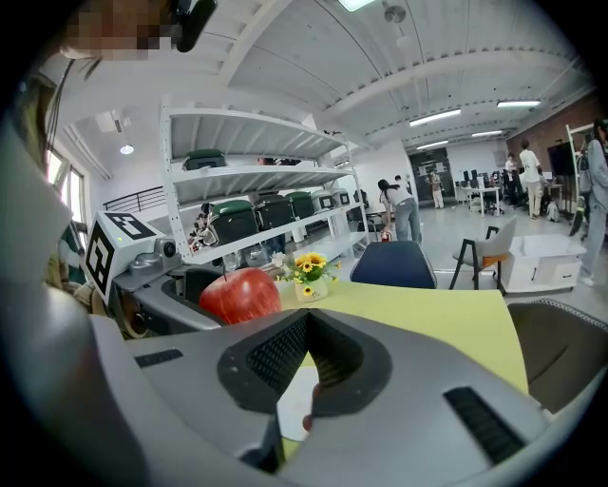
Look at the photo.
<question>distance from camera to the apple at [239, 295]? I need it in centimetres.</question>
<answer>About 11.0 cm from the camera.</answer>
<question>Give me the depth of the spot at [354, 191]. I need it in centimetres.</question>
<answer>The spot at [354, 191] sits about 516.9 cm away.</answer>
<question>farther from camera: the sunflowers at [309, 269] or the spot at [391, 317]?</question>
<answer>Farther: the sunflowers at [309, 269]</answer>
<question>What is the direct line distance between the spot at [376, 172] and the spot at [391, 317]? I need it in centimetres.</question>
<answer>It comes to 587.7 cm.</answer>
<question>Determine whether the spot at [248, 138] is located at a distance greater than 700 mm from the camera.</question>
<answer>Yes.</answer>
